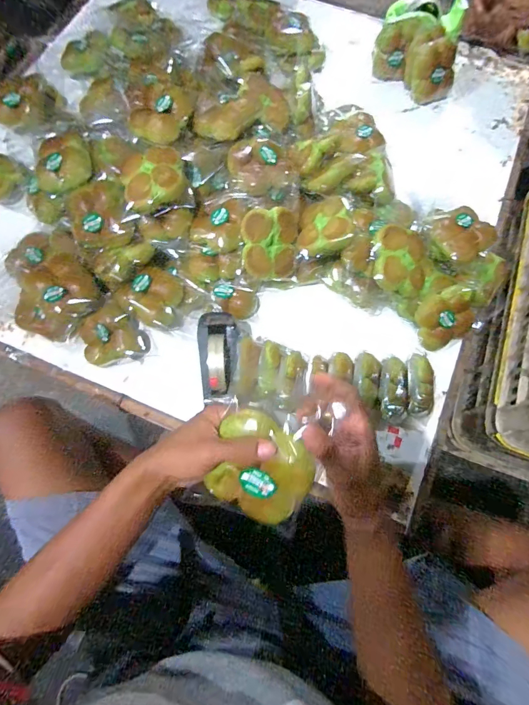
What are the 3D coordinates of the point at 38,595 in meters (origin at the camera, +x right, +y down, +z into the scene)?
(-0.213, 0.229, 0.331)

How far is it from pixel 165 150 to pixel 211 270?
8.65 inches

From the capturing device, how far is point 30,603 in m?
0.33

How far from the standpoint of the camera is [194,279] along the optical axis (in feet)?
2.25

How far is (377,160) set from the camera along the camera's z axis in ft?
2.27

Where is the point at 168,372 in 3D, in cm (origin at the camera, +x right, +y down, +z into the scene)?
(-19.7, 4.2, 72.2)

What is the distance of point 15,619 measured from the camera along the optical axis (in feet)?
1.05

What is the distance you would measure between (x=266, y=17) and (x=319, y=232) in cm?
64.0

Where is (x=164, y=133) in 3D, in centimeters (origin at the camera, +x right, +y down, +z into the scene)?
(-17.8, -39.2, 62.9)

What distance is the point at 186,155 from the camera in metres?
0.64

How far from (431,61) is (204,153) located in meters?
0.61

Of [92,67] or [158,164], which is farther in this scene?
[92,67]

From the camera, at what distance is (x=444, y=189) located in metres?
0.81

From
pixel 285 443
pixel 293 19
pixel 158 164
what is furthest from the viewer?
pixel 293 19

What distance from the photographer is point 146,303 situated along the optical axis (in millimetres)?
673

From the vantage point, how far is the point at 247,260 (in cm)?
64.9

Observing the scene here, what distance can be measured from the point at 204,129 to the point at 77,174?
24.6 cm

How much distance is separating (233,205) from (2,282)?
506mm

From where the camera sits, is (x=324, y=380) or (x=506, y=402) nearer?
(x=324, y=380)

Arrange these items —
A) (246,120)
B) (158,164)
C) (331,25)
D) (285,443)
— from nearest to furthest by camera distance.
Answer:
1. (285,443)
2. (158,164)
3. (246,120)
4. (331,25)

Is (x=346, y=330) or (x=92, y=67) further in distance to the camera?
(x=92, y=67)

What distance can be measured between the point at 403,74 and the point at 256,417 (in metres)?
0.96

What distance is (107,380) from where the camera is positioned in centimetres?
68.3
